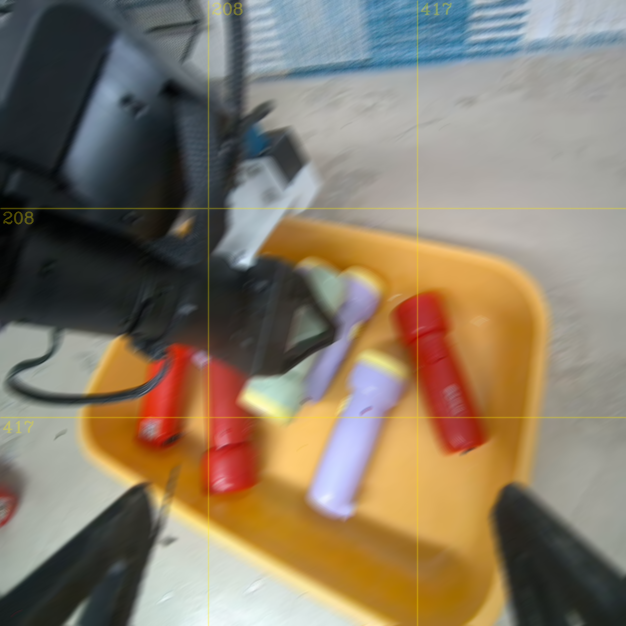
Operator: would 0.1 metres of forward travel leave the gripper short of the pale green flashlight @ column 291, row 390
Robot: Yes.
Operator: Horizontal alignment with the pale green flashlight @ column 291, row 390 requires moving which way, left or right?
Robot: Looks like left.
